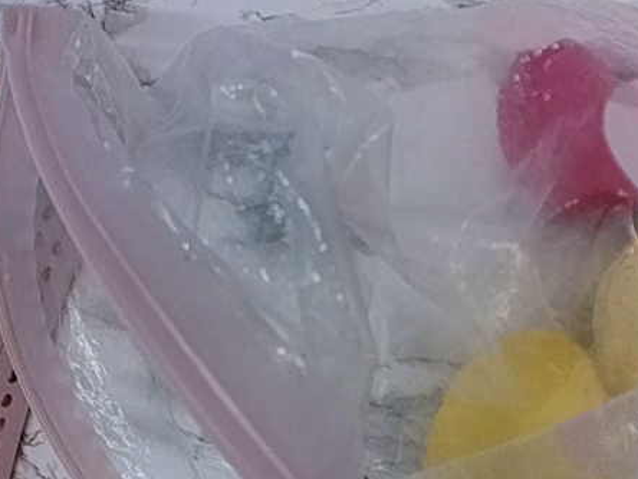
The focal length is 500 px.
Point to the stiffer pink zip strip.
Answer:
(163, 292)

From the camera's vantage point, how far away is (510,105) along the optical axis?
0.199 m

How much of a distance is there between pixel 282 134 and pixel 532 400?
0.518 ft

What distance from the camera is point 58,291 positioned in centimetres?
24.2

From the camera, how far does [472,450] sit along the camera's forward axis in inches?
6.28

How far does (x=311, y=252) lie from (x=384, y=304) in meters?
0.038

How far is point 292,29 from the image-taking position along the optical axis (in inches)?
10.18

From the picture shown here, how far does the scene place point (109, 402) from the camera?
22.7cm

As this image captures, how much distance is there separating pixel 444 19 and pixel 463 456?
20.5cm

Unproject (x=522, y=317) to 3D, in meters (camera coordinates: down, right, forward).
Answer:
(0.029, 0.077, 0.175)

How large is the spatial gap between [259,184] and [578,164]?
0.137 m

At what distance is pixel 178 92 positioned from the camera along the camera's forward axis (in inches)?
10.31

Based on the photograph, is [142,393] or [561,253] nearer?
[561,253]

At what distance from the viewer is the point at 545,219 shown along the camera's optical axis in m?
0.181

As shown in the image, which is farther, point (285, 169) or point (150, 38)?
point (150, 38)

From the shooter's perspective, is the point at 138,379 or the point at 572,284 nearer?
the point at 572,284

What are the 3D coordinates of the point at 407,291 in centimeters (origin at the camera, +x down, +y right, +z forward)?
(2.1, 3.5, 19.4)

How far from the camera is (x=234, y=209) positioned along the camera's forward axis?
22.1cm
